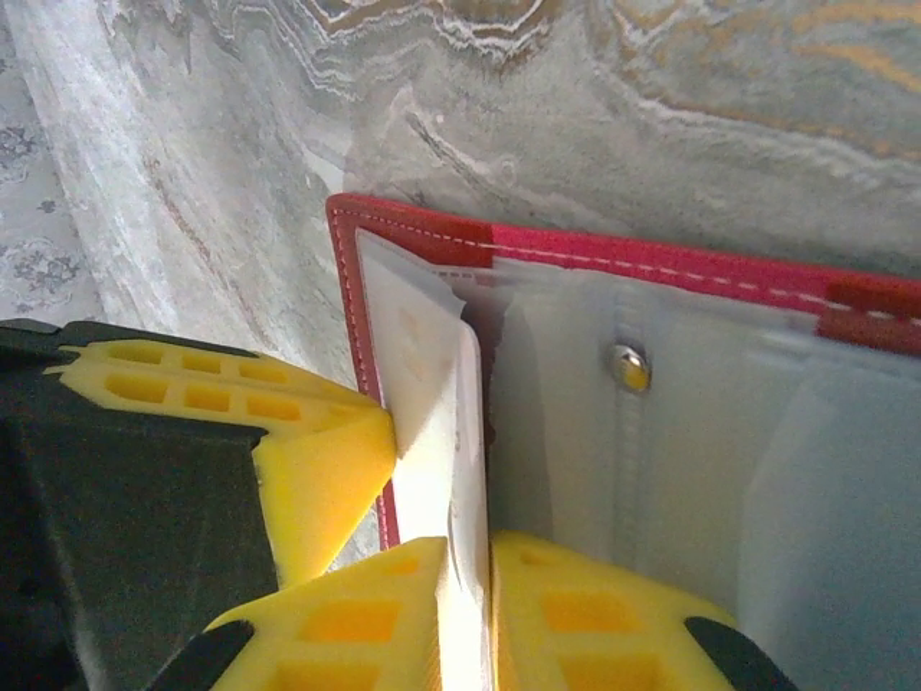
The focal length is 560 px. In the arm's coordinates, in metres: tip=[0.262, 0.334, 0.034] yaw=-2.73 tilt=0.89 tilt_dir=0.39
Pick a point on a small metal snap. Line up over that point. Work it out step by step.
Small metal snap: pixel (629, 367)
Going straight down, the gripper lands at: (468, 559)
Offset right in the picture ≈ 0.018 m
Offset up in the picture ≈ 0.038 m
Picture right, in the arm's axes = (cos(yaw), sin(yaw)) = (cos(-2.73), sin(-2.73)) = (-0.916, -0.400)
Picture up, in the arm's axes = (-sin(yaw), cos(yaw)) = (0.400, -0.916)
Move = offset right * picture right + offset up * picture up = 0.018 * (-0.916, -0.400) + 0.038 * (0.400, -0.916) = (-0.001, -0.042) m
New position = tip + move = (0.262, 0.334) + (-0.001, -0.042) = (0.261, 0.292) m
Distance to move = sqrt((-0.001)^2 + (-0.042)^2) = 0.042 m
Lined up to begin with (within 0.02 m)? 0.042 >= 0.02, so no
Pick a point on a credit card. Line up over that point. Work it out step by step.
Credit card: pixel (430, 431)
Going straight down, the gripper lands at: (468, 559)
Offset right in the picture ≈ -0.022 m
Offset up in the picture ≈ 0.011 m
Picture right, in the arm's axes = (cos(yaw), sin(yaw)) = (cos(-2.73), sin(-2.73)) = (-0.916, -0.400)
Picture up, in the arm's axes = (-sin(yaw), cos(yaw)) = (0.400, -0.916)
Move = offset right * picture right + offset up * picture up = -0.022 * (-0.916, -0.400) + 0.011 * (0.400, -0.916) = (0.025, -0.001) m
New position = tip + move = (0.262, 0.334) + (0.025, -0.001) = (0.287, 0.333) m
Distance to move = sqrt(0.025^2 + (-0.001)^2) = 0.025 m
Lined up to begin with (within 0.02 m)? 0.025 >= 0.02, so no
